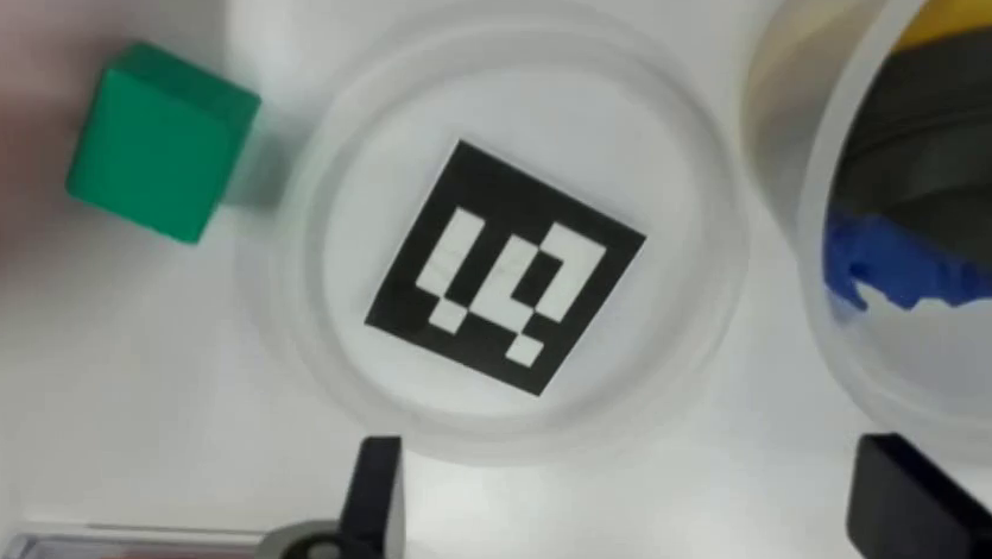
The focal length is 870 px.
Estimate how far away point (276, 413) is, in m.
0.25
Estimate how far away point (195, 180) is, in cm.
18.2
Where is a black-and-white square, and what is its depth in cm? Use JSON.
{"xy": [513, 259], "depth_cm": 22.7}
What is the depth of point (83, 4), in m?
0.19
